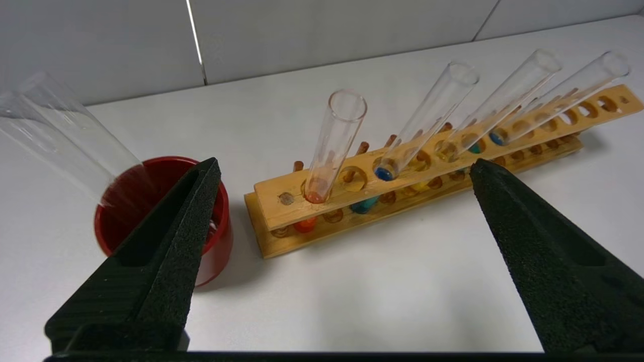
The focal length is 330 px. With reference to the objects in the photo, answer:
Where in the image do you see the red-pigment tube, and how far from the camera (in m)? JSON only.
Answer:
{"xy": [334, 143], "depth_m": 0.170}

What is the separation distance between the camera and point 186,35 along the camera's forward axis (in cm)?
31.8

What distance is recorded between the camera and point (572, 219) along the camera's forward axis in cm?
36.0

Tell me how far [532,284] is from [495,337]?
0.810ft

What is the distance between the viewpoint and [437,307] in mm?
292

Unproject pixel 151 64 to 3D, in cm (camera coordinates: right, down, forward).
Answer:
(-17.2, -11.8, 33.1)

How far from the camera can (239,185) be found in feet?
1.068

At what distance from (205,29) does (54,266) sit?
250mm

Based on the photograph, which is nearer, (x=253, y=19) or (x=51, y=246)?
(x=51, y=246)

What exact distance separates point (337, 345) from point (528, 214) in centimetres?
22.1

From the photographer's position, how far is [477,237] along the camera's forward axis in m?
0.333

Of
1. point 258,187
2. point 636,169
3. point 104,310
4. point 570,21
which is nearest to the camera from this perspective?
point 104,310

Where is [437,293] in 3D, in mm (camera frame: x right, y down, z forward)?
(109, 106, 298)

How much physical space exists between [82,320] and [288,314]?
0.227 meters

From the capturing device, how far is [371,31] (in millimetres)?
404

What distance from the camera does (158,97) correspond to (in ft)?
1.200

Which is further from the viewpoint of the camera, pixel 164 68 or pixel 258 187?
pixel 164 68

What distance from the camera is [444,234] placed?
330 mm
